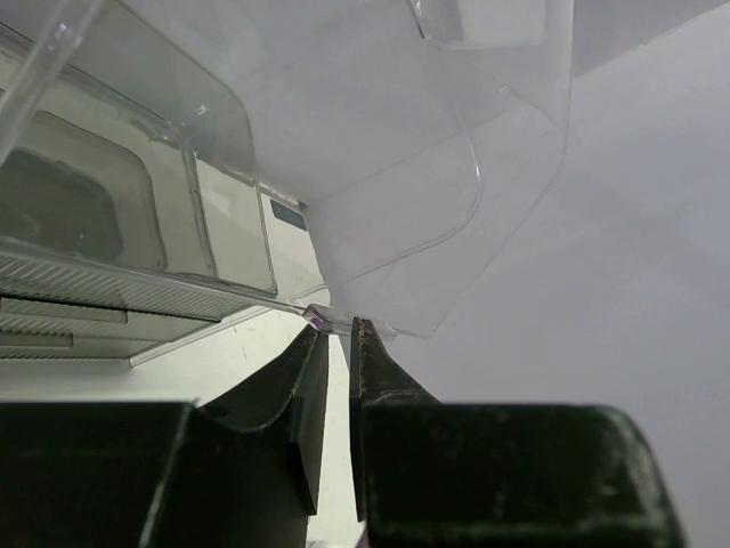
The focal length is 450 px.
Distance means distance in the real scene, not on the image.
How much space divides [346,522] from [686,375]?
498 mm

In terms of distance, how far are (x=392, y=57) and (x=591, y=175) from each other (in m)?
0.367

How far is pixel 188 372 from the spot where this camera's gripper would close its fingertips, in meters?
0.342

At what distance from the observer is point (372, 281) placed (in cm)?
81.3

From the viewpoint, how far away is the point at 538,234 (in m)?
0.709

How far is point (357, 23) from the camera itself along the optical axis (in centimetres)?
47.7

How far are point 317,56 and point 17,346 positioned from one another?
0.409 m

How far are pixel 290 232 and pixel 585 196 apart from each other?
479 mm

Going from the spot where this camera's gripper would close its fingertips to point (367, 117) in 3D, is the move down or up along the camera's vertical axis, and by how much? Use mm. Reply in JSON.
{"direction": "up", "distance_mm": 251}

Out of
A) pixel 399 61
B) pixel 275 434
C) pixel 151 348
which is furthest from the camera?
pixel 399 61

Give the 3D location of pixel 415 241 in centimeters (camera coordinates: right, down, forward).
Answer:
(10.5, -6.5, 79.3)

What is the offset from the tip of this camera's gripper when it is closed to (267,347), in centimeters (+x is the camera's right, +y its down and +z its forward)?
(-11.0, 7.3, 42.9)

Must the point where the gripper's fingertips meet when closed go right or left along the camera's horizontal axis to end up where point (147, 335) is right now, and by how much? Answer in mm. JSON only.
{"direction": "left", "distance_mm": 147}

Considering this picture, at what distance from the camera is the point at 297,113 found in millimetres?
595

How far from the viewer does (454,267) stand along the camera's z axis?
75.1 centimetres

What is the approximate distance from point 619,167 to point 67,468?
0.786m

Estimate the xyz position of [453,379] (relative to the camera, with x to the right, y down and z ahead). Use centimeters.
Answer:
(15.9, 16.6, 73.5)

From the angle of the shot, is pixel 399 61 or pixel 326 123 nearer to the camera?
pixel 399 61

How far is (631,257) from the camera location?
0.650 metres

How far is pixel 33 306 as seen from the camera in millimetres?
234

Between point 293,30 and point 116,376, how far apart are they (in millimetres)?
376

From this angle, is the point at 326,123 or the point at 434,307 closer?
the point at 326,123

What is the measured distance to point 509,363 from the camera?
70.2 centimetres

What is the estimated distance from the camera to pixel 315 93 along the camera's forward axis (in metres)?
0.567

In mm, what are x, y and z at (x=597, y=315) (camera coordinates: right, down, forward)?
(357, 55, 660)

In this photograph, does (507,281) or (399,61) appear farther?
(507,281)

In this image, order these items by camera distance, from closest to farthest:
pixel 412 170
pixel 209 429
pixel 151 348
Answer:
1. pixel 209 429
2. pixel 151 348
3. pixel 412 170
